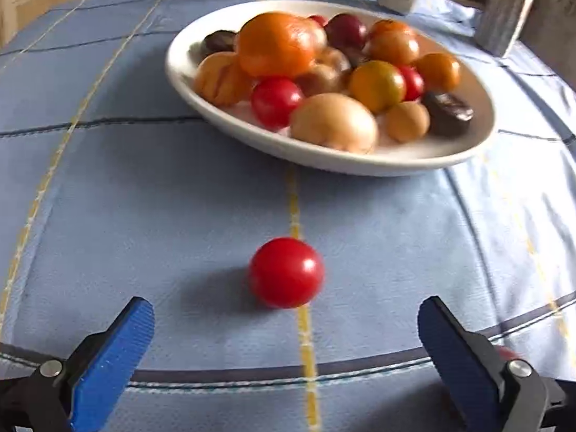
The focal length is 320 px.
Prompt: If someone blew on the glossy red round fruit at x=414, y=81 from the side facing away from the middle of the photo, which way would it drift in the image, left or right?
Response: left

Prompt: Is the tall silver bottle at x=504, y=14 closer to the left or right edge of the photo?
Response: right

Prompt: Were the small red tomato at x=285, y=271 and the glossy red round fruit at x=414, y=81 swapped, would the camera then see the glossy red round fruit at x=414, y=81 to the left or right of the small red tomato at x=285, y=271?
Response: left

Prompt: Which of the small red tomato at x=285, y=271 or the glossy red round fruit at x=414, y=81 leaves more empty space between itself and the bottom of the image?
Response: the glossy red round fruit

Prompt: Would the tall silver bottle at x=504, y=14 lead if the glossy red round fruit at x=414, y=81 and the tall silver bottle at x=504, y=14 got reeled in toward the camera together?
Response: no

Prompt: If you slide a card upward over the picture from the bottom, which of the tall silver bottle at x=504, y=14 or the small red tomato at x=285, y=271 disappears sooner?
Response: the small red tomato

